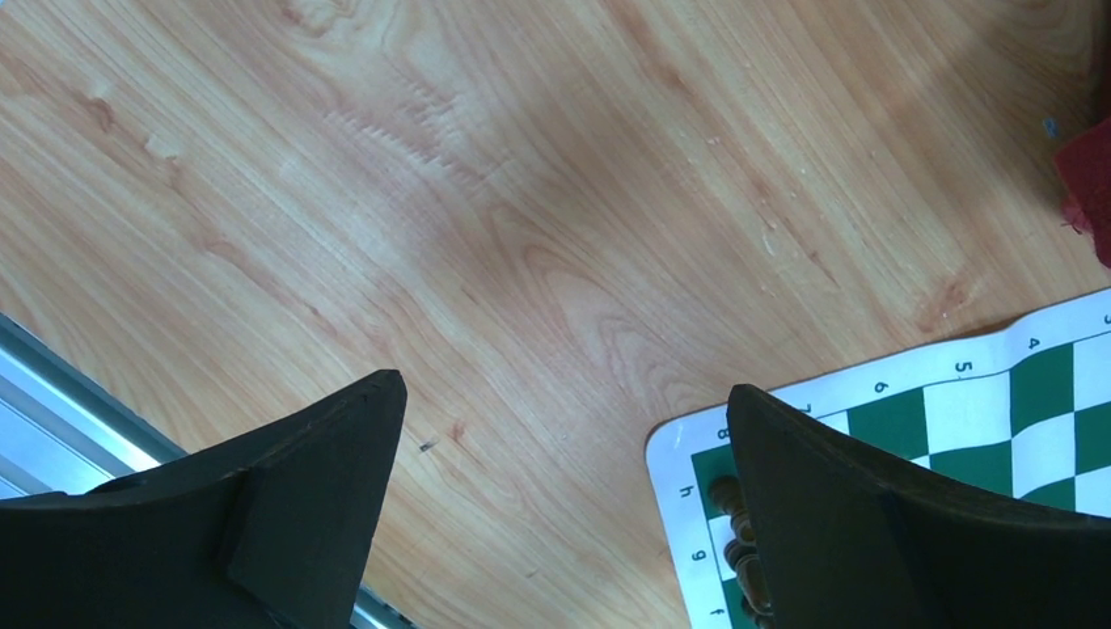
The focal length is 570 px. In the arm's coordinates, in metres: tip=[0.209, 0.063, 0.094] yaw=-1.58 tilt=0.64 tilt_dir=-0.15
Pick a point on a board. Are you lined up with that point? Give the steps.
Board: at (985, 406)
Where the gripper would land, going straight down: (544, 314)
Offset right in the image ≈ 0.202 m
Offset up in the image ≈ -0.042 m
Image right, in the arm's axes = (cos(yaw), sin(yaw)) = (cos(-1.58), sin(-1.58)) = (-0.009, -1.000)
Image up, in the arm's axes = (-sin(yaw), cos(yaw)) = (1.000, -0.009)
Move = offset right · image right + offset up · image up = 0.202 · (-0.009, -1.000) + (-0.042) · (1.000, -0.009) = (-0.044, -0.202) m
New position = tip + move = (0.209, 0.063) + (-0.044, -0.202) = (0.165, -0.139) m
Length of the move = √((-0.044)² + (-0.202)²) = 0.207 m
Lined up (within 0.02 m)? 0.207 ≥ 0.02, so no
